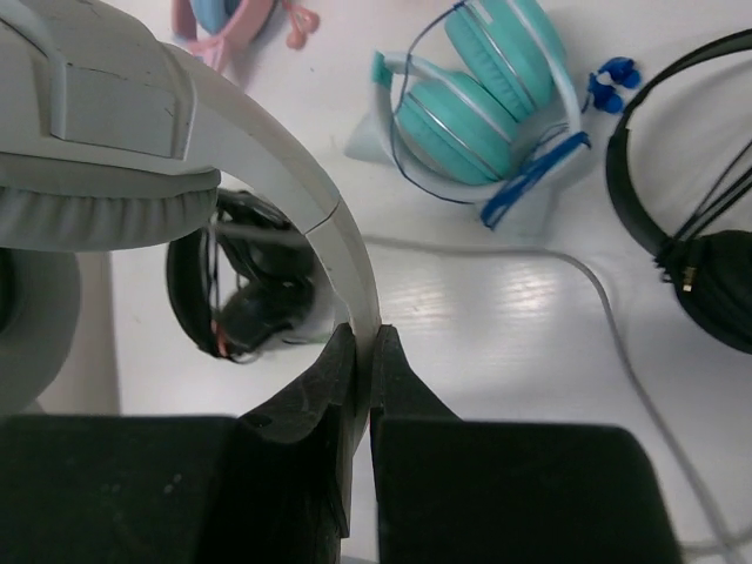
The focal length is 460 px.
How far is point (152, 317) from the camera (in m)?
0.559
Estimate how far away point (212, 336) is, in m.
0.443
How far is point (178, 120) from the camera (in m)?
0.106
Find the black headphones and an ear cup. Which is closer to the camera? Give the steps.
Black headphones: at (275, 300), depth ~ 37.9 cm
Ear cup: at (471, 149), depth ~ 29.4 cm
Depths: 29.4 < 37.9
Closer: ear cup
